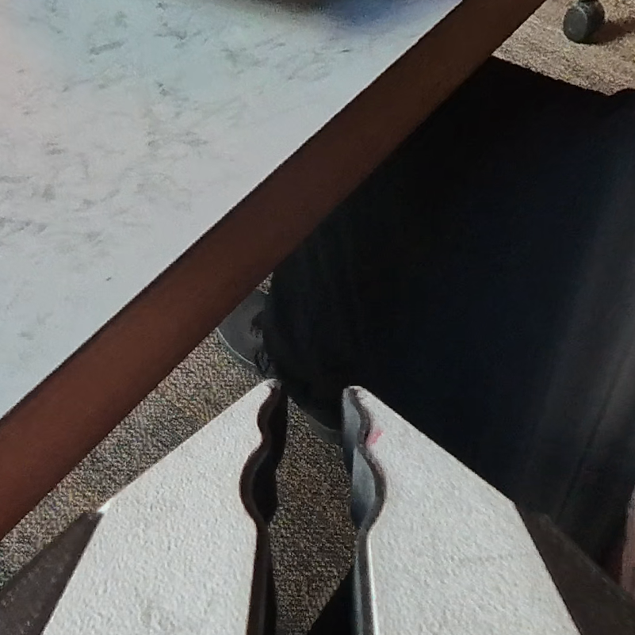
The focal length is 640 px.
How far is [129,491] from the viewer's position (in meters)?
0.095

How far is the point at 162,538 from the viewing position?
85mm

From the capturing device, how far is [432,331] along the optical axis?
0.243 m

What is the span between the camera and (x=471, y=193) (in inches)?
10.12

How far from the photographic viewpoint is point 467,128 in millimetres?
272

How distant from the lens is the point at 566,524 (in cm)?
18.9

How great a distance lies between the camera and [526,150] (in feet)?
0.865
